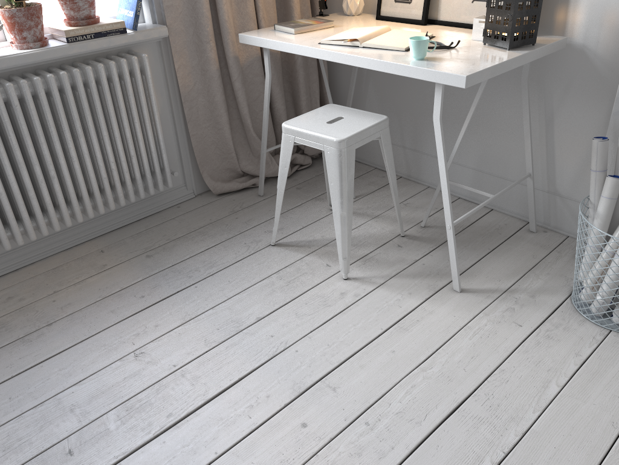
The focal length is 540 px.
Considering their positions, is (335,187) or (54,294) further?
(54,294)

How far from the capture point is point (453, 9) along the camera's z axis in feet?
6.99

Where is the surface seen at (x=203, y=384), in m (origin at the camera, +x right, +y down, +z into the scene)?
(-0.32, 0.46, 1.61)

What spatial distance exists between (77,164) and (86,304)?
559 millimetres

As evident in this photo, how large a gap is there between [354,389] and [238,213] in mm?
1191

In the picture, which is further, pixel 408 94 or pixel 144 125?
pixel 408 94

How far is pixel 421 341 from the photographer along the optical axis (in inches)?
67.8

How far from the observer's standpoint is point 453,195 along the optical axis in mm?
2573

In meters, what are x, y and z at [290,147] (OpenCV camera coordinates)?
(-0.07, -0.31, 2.00)

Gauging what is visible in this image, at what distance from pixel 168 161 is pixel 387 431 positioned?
65.5 inches

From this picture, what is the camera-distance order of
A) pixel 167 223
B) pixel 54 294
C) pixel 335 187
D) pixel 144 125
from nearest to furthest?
pixel 335 187 → pixel 54 294 → pixel 144 125 → pixel 167 223

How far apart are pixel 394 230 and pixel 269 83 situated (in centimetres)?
83

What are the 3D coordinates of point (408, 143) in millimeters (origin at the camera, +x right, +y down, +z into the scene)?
(496, -432, 2672)

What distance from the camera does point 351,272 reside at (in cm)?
207

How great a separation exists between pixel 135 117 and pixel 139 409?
122cm

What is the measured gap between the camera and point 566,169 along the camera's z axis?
2128 mm

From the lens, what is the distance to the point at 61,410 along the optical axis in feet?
5.08

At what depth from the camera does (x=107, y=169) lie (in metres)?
2.26

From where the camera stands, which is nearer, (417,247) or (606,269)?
(606,269)

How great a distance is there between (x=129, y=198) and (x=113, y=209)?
9 centimetres

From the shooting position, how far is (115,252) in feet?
7.44

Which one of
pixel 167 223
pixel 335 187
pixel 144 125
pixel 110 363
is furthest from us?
pixel 167 223

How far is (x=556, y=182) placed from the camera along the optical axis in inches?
85.9
